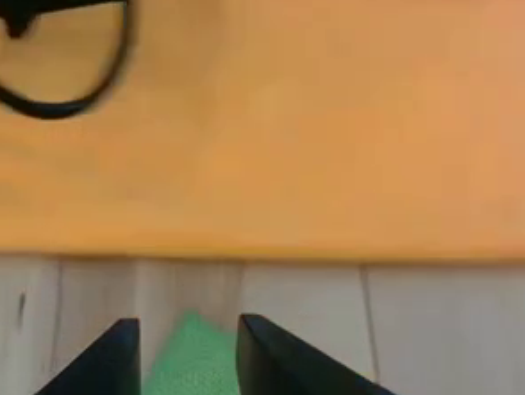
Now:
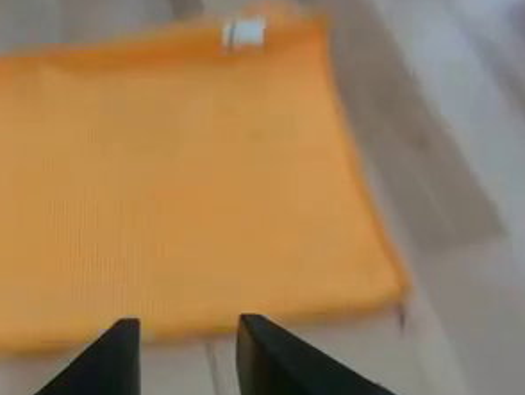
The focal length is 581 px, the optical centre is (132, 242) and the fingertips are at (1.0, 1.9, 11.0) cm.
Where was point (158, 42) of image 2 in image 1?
out of view
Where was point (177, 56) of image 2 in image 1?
out of view
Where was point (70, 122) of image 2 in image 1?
[251, 30]
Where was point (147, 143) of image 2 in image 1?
[333, 58]
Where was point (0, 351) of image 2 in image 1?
[145, 255]
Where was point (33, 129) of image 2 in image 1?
[209, 35]
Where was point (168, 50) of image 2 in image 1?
out of view
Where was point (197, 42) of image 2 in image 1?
out of view
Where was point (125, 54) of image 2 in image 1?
out of view
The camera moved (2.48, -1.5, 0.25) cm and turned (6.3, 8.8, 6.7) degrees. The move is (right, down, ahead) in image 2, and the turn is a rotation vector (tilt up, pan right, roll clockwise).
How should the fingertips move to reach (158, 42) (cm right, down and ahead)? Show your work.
Same point in image 1: out of view, so can't triangulate
Depth by eye: about 32.5 cm
Right of the camera = (x - centre x) * depth / focal length = (158 - 132) * 32.5 / 581 = 1.5 cm
Down from the camera = (y - centre y) * depth / focal length = (42 - 242) * 32.5 / 581 = -11.2 cm
Offset = (right, down, depth) - fingertips = (1.5, -11.2, 32.5) - (1.0, 1.9, 11.0) = (0.5, -13.1, 21.5) cm
Between the fingers? no
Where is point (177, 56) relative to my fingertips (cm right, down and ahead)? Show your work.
Same point in image 1: out of view, so can't triangulate
Depth by eye: about 32.0 cm
Right of the camera = (x - centre x) * depth / focal length = (177 - 132) * 32.0 / 581 = 2.5 cm
Down from the camera = (y - centre y) * depth / focal length = (56 - 242) * 32.0 / 581 = -10.2 cm
Offset = (right, down, depth) - fingertips = (2.5, -10.2, 32.0) - (1.0, 1.9, 11.0) = (1.5, -12.1, 21.0) cm
Between the fingers? no
